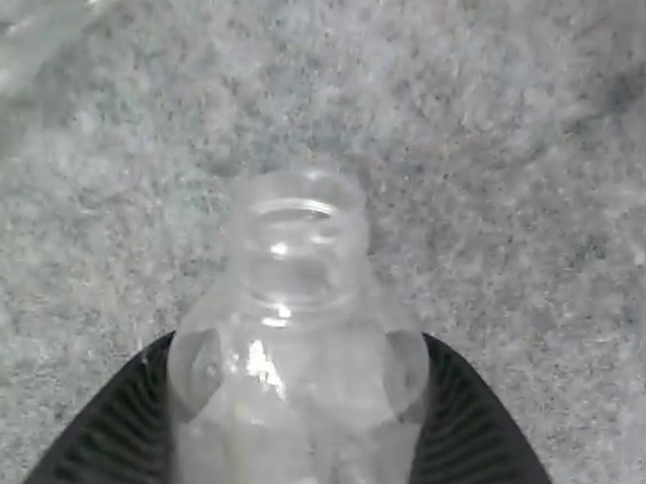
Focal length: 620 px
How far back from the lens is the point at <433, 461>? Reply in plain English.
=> The camera is 9.4 cm from the point at <433, 461>.
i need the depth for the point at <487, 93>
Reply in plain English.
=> Roughly 15.0 cm.
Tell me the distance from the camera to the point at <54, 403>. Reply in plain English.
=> Its depth is about 16.0 cm.
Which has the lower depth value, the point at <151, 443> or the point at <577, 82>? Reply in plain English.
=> The point at <151, 443> is closer to the camera.
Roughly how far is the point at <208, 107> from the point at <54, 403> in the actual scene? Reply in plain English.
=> Close to 8.4 cm.
